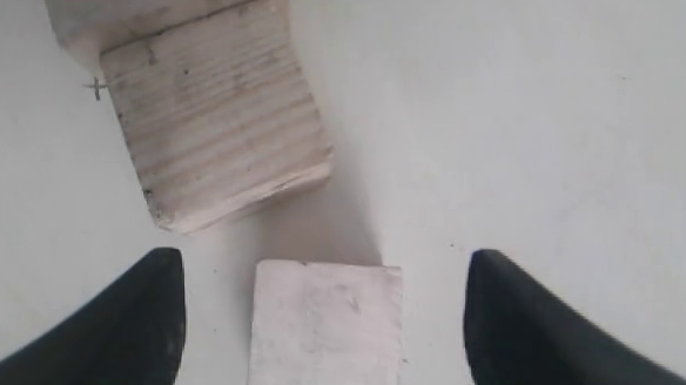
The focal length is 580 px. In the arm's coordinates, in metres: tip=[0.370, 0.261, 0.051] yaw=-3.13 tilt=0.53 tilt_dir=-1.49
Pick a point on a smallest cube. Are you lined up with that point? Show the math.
Smallest cube: pixel (325, 352)
Where the gripper would land: (323, 273)
Error right in the picture: about 0.001 m
Error up in the picture: about -0.019 m
Picture right, in the arm's axes = (cos(yaw), sin(yaw)) = (cos(-3.13), sin(-3.13)) = (-1.000, -0.012)
Picture up, in the arm's axes = (-sin(yaw), cos(yaw)) = (0.012, -1.000)
Move = error right * picture right + error up * picture up = 0.001 * (-1.000, -0.012) + (-0.019) * (0.012, -1.000) = (-0.001, 0.019) m
Goal = tip + move = (0.370, 0.261) + (-0.001, 0.019) = (0.369, 0.280) m
Length of the move = sqrt((-0.001)^2 + 0.019^2) = 0.019 m
Lined up (within 0.02 m)? 0.019 < 0.02, so yes
